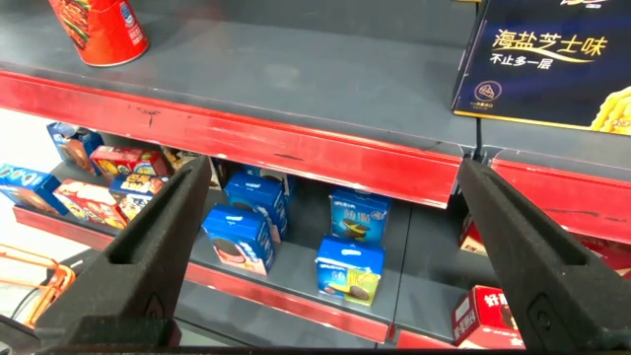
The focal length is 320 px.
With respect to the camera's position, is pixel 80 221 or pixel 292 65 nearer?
pixel 292 65

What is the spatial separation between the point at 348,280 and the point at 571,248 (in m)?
0.441

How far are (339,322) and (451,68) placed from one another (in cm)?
46.4

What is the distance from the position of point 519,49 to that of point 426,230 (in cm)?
48.6

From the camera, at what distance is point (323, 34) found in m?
0.342

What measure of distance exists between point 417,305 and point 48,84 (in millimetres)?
580

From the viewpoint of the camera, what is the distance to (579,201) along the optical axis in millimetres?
211

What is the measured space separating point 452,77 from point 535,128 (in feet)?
0.270

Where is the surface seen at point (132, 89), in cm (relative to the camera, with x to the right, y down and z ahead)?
(-16.2, -7.9, 29.5)

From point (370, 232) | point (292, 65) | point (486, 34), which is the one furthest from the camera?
point (370, 232)

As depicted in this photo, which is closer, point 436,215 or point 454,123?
point 454,123

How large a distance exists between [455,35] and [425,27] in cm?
3.3

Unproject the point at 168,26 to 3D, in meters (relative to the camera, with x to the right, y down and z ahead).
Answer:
(-0.165, -0.172, 0.375)

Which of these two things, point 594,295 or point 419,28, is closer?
point 594,295

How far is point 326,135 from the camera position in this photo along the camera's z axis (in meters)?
0.246

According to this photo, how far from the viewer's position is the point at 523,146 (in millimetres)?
215

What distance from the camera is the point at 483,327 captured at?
1.424 ft

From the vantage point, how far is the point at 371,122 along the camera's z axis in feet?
0.805

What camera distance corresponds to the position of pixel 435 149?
22.9cm

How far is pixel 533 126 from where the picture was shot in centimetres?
22.7

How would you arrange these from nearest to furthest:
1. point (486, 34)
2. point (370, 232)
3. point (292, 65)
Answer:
point (486, 34) < point (292, 65) < point (370, 232)

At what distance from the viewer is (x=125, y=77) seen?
30.5 centimetres

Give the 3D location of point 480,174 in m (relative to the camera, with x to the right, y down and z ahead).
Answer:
(0.055, -0.001, 0.107)
